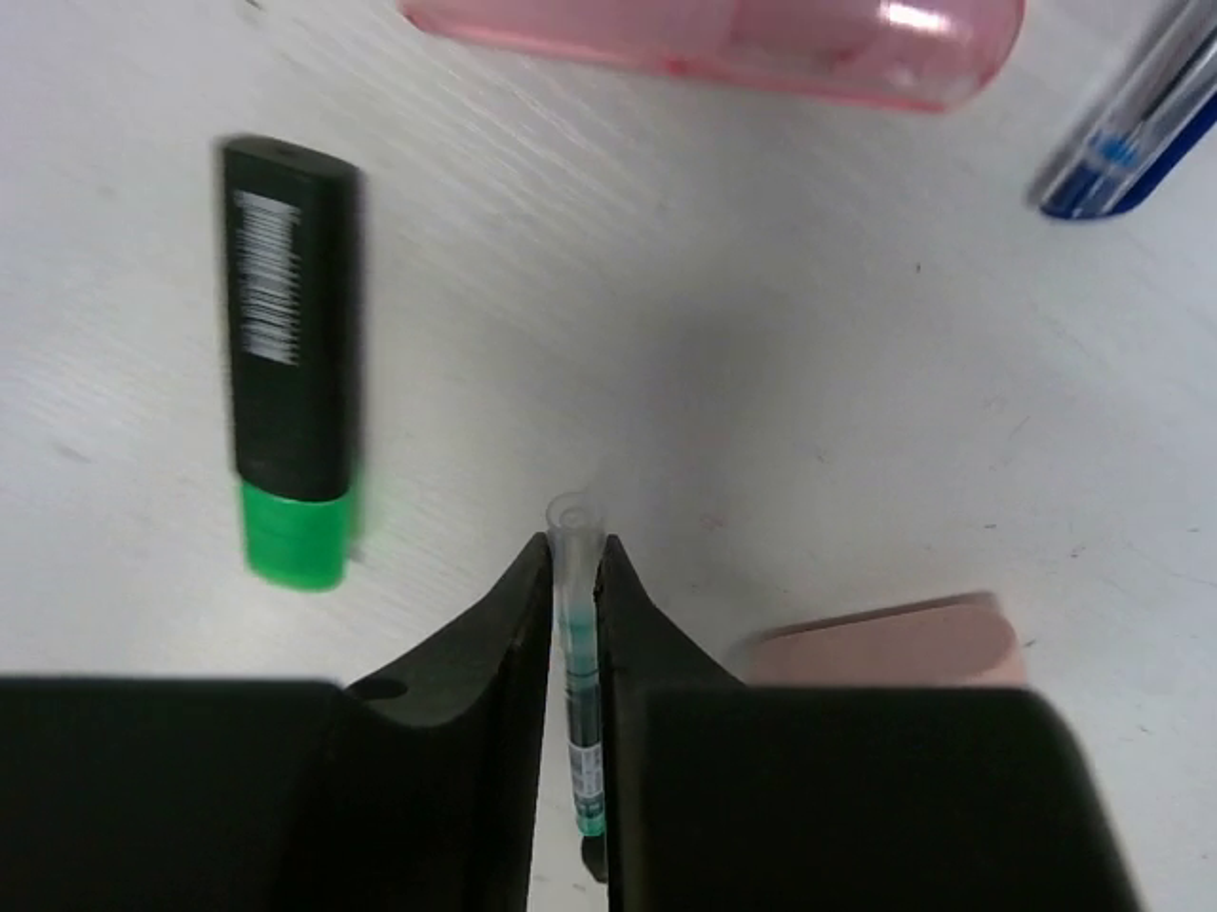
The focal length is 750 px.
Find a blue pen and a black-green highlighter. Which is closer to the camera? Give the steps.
Blue pen: at (1164, 109), depth: about 10.2 cm
Black-green highlighter: at (289, 198), depth: about 12.7 cm
Comparison: 10.2 < 12.7
Closer to the camera: blue pen
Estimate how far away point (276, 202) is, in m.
0.128
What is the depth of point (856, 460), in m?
0.149
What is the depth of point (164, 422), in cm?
18.2
